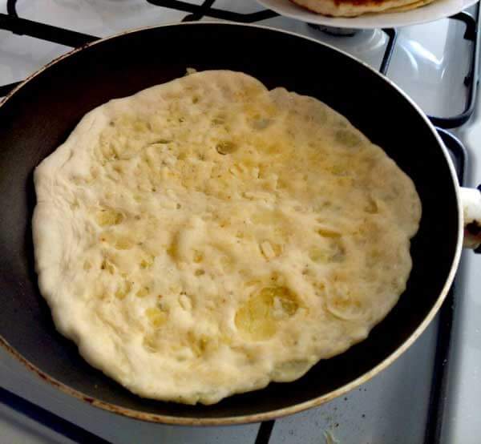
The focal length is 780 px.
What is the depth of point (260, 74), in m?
0.51
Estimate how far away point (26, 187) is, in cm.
45.5
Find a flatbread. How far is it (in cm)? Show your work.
Location: (219, 237)
Opposite edges: (36, 250), (418, 221)
Span in pixels = sqrt((418 - 36)^2 + (250 - 221)^2) = 383 px
Physical span: about 21.0 cm
Distance = focal length * physical span / span in pixels = 780 * 21.0 / 383 = 42.8 cm
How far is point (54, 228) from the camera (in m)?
0.43
